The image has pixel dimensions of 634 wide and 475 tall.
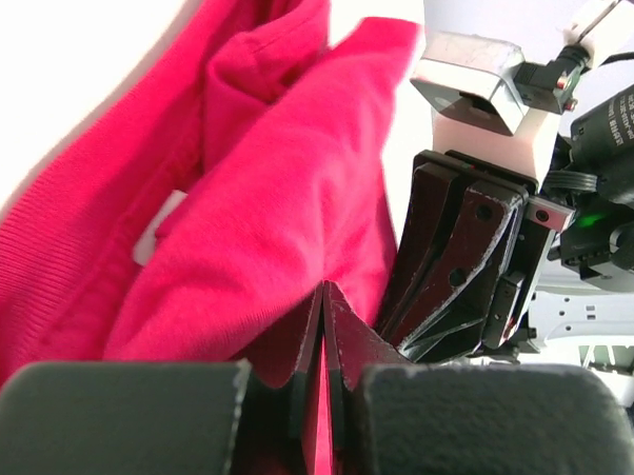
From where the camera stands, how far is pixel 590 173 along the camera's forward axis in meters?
0.220

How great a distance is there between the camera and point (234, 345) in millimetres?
96

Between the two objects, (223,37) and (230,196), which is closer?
(230,196)

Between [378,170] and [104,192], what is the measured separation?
0.313 feet

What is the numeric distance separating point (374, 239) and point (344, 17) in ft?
0.523

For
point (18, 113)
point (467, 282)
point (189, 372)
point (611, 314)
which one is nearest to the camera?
point (189, 372)

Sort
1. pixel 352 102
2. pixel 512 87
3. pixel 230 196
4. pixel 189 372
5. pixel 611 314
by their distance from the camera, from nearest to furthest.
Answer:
pixel 189 372, pixel 230 196, pixel 352 102, pixel 512 87, pixel 611 314

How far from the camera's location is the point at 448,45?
169mm

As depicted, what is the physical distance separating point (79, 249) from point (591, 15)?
194mm

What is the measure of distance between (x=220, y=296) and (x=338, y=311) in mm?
32

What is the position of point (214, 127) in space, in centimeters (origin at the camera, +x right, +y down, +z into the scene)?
(-3.2, -3.4, 12.8)

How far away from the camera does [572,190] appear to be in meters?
0.207

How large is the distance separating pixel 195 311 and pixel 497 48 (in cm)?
14.8

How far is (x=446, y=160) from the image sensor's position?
202mm

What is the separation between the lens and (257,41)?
0.125 meters

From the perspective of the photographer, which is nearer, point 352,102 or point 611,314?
point 352,102

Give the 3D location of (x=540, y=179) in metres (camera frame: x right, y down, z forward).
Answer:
(0.103, -0.027, 0.187)

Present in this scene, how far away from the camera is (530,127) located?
176mm

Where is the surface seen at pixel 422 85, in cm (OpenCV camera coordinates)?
(4.5, -6.6, 17.8)

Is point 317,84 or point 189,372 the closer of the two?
point 189,372

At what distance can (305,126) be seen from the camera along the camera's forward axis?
0.401 feet

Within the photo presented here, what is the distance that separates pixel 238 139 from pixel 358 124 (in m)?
0.039

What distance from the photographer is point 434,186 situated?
0.195m
